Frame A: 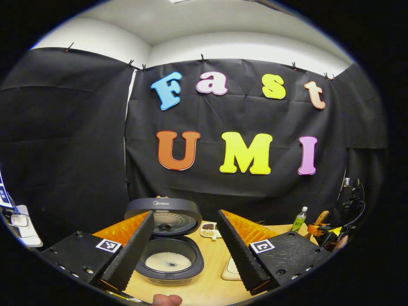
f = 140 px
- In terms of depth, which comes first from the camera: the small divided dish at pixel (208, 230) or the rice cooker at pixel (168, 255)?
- The rice cooker
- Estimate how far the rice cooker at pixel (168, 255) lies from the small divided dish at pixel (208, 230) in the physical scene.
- ~288 mm
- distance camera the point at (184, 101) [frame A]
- ~887 mm
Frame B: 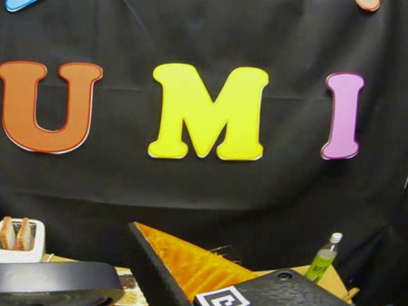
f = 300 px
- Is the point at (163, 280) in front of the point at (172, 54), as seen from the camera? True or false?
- True
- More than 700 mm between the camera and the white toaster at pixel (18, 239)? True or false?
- False
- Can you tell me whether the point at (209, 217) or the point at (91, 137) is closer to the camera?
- The point at (91, 137)
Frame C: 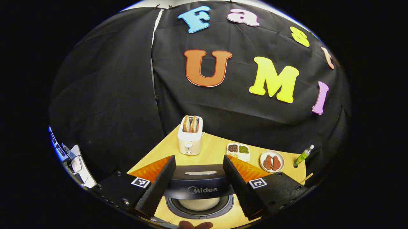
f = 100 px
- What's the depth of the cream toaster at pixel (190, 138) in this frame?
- ~430 mm
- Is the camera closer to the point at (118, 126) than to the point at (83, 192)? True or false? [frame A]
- False
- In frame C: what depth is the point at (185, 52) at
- ~553 mm
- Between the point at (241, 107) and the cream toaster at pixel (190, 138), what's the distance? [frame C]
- ~404 mm
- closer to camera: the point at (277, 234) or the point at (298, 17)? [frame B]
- The point at (298, 17)
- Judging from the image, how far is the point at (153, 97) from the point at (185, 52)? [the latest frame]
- ~486 mm
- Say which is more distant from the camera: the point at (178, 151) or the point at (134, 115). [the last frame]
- The point at (134, 115)
